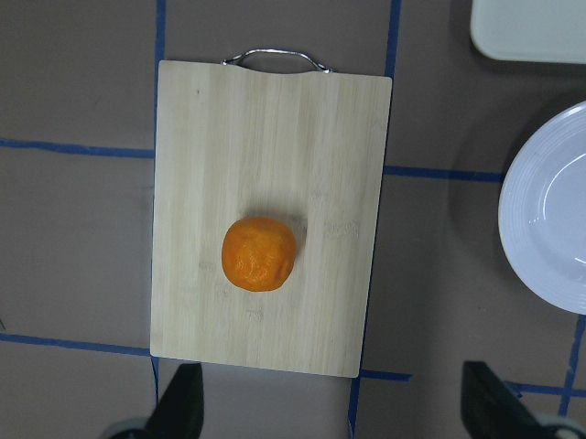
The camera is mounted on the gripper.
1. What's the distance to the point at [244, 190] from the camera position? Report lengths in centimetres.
Maybe 42.7 centimetres.
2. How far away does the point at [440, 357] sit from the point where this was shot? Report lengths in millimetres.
That's 461 millimetres.
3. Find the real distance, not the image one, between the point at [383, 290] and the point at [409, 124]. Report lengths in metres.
Looks like 0.172 metres.
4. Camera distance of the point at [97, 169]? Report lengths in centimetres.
About 43.8 centimetres from the camera.
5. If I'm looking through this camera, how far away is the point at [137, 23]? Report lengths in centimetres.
About 40.5 centimetres from the camera.
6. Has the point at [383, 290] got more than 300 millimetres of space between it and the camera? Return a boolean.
True
